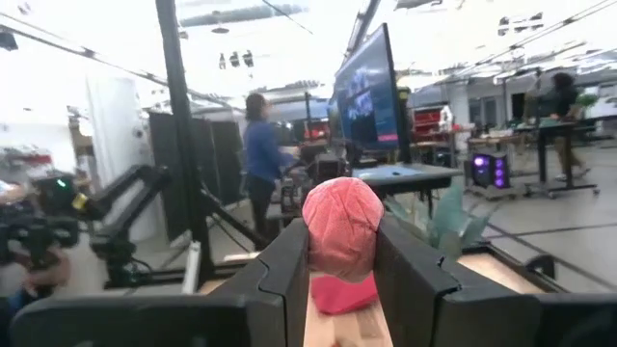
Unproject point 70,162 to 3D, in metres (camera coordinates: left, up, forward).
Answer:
(3.147, 0.169, 4.081)

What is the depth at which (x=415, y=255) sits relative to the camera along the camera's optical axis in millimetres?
75

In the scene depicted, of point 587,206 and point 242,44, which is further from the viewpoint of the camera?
point 242,44

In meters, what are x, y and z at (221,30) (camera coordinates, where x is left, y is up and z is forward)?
(1.373, 2.255, 4.842)

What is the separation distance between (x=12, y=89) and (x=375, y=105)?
4580 millimetres

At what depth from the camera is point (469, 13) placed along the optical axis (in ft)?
15.775

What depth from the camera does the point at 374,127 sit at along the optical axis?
1.250 m

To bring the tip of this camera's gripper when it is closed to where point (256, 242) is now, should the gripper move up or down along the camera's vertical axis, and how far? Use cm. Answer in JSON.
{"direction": "down", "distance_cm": 15.7}

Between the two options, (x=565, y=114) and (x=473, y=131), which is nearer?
(x=565, y=114)

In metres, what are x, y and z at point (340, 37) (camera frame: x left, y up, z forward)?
(-0.487, 2.147, 4.846)

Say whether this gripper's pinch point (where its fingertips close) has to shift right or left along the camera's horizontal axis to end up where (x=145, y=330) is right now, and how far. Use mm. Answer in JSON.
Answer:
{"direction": "left", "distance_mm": 30}

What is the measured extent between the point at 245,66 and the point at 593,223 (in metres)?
4.865

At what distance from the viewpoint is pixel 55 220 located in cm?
64.3

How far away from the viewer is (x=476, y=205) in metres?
4.245

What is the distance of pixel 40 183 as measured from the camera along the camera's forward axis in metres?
0.680

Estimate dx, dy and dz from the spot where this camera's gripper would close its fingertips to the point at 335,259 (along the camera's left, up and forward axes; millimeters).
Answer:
(2, -8, -11)

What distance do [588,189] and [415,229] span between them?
5344 mm

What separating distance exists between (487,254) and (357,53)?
0.933m

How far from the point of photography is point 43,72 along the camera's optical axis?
3920 millimetres

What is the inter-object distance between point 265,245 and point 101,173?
155.26 inches

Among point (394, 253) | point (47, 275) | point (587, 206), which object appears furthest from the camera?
point (587, 206)

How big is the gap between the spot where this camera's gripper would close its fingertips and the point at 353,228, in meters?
0.011

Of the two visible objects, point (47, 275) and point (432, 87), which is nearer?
point (47, 275)

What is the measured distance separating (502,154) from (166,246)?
490.0 cm

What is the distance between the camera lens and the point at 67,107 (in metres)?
4.104

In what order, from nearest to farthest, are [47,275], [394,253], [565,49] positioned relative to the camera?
[394,253] → [47,275] → [565,49]

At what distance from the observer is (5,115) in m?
3.608
